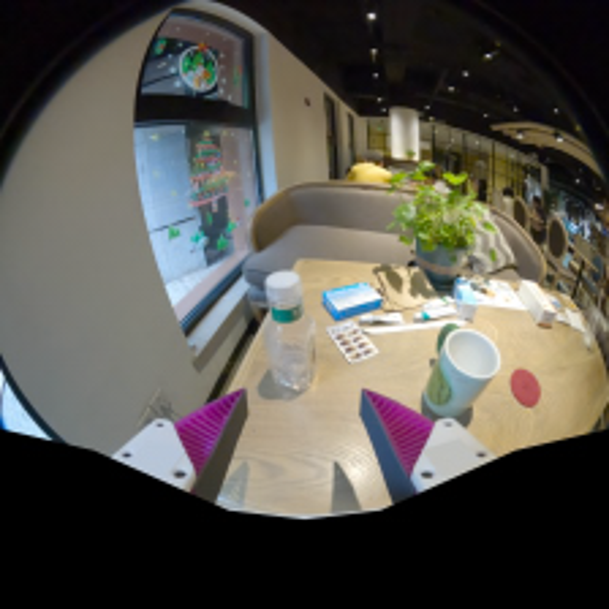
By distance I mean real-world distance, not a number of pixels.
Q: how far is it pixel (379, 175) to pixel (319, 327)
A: 203.1 cm.
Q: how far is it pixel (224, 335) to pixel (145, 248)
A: 64.7 cm.
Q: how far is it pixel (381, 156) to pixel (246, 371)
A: 240.7 cm.
